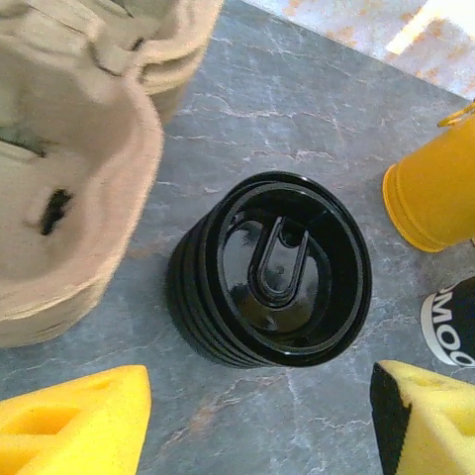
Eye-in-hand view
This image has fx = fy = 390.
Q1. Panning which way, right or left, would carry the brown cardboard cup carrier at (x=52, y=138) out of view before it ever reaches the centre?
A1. right

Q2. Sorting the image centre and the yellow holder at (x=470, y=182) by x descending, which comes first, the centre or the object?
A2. the object

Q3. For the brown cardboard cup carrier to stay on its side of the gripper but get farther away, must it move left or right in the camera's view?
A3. left

